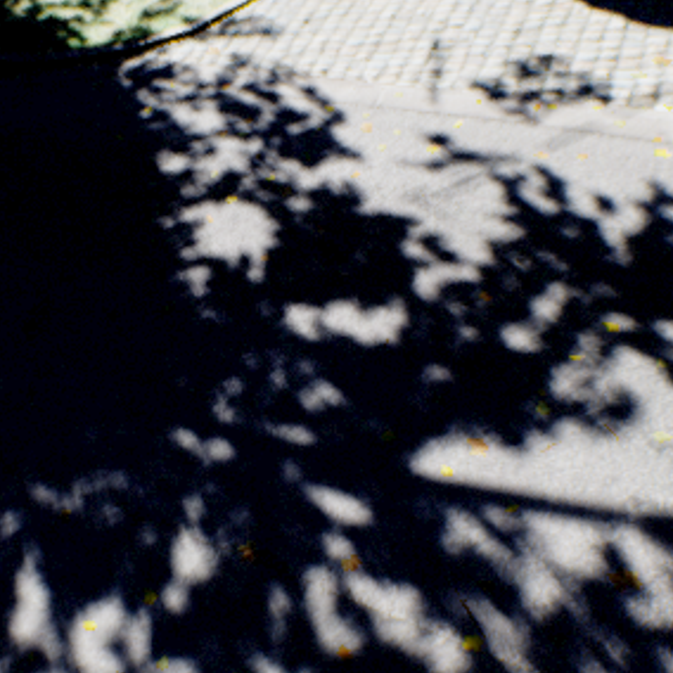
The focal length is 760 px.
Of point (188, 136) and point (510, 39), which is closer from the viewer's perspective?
point (188, 136)

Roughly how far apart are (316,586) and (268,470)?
30.8 inches

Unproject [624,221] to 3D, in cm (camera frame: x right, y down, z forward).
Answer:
(198, -81, 594)

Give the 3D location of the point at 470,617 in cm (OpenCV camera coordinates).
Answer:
(65, 143, 402)

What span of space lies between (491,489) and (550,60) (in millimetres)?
4505

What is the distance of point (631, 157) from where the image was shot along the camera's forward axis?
21.0 ft

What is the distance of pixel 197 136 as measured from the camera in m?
7.03

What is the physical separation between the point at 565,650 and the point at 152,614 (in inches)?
81.9

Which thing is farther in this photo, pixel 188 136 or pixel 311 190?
pixel 188 136

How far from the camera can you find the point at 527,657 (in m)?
3.90

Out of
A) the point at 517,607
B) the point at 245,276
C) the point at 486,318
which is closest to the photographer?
the point at 517,607

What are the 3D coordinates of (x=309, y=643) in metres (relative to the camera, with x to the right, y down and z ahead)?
(-0.16, 1.59, 3.92)

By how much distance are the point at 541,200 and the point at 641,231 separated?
2.33ft

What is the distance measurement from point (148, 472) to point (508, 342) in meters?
2.47

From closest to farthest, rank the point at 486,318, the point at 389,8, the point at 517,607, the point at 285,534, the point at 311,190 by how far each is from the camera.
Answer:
the point at 517,607 → the point at 285,534 → the point at 486,318 → the point at 311,190 → the point at 389,8

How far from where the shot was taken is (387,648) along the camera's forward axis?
3912 mm

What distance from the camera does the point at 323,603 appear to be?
13.3 ft

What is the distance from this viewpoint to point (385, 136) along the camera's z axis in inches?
269

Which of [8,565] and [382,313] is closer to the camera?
[8,565]

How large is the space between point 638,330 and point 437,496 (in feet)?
5.86

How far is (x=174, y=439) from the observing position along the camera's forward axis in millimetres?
4768

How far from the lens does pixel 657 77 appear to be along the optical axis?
7.07 meters

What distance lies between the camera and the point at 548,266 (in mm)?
5667
